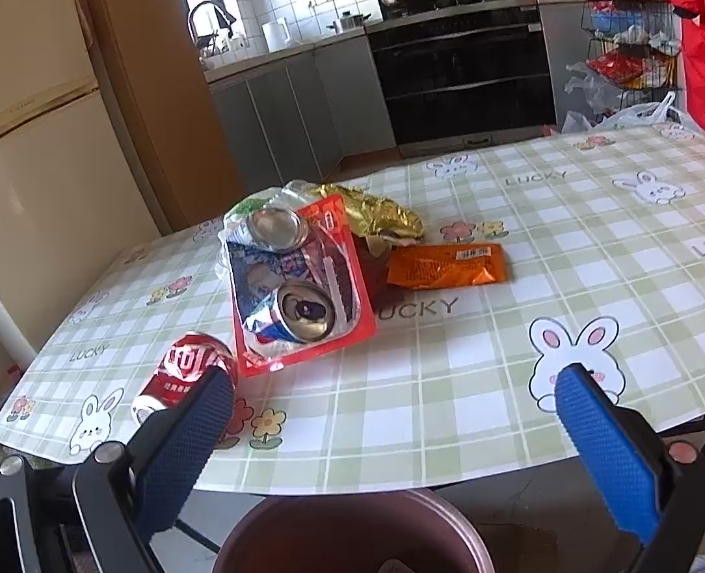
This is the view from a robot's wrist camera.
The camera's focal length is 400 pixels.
(1) If you measured straight from the surface at [421, 460] to the surface at [659, 289] with a ruler, what would you get in inches? Digits only.
Solution: 10
(2) Pick the nearer of the surface at [434, 358] and the surface at [653, 211].
Solution: surface at [434, 358]
(3) Camera distance of the surface at [421, 460] in inches? Digits only.
Solution: 10
